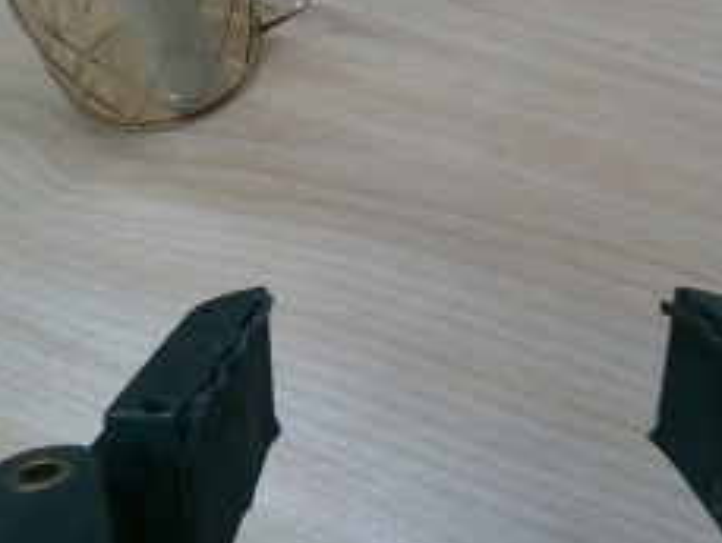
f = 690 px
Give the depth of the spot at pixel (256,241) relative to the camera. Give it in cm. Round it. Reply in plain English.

Looking through the camera, the spot at pixel (256,241) is about 20 cm away.

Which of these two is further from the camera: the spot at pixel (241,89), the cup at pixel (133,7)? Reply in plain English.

Comparing how far the spot at pixel (241,89) and the cup at pixel (133,7) are from the camera, the farther is the spot at pixel (241,89).

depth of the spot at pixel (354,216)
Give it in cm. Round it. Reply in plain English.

The spot at pixel (354,216) has a depth from the camera of 20 cm.

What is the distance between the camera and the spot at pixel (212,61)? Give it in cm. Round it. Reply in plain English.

The camera sees the spot at pixel (212,61) at a depth of 22 cm.

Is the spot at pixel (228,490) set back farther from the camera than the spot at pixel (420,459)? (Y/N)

N

